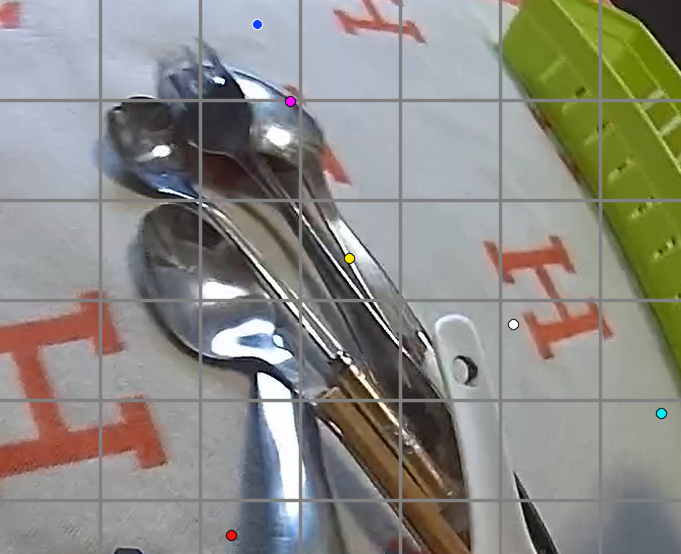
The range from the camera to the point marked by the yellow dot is 0.176 meters.
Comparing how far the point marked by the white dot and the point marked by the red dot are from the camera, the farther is the point marked by the white dot.
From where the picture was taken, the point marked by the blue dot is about 0.229 meters away.
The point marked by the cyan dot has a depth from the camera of 0.223 meters.
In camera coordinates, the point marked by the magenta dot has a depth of 0.198 meters.
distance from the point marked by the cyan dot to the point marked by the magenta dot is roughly 0.181 meters
